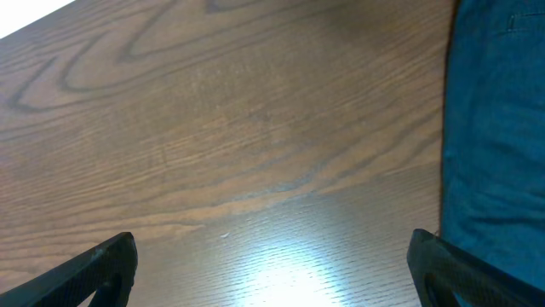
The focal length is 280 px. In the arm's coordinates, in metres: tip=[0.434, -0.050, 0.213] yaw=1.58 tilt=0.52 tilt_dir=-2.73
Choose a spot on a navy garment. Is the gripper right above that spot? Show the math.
Navy garment: at (492, 223)
Spot straight below the gripper: (313, 192)
Error right in the image ≈ 0.171 m
Error up in the image ≈ -0.024 m
Image right, in the arm's axes = (cos(yaw), sin(yaw)) = (cos(1.58), sin(1.58)) = (-0.009, 1.000)
Image up, in the arm's axes = (-sin(yaw), cos(yaw)) = (-1.000, -0.009)
Move = error right × image right + error up × image up = 0.171 × (-0.009, 1.000) + (-0.024) × (-1.000, -0.009) = (0.022, 0.171) m
Target = tip + move = (0.434, -0.050) + (0.022, 0.171) = (0.456, 0.121) m
Distance to move = √(0.022² + 0.171²) = 0.172 m
Lined up (within 0.02 m)? 0.172 ≥ 0.02, so no
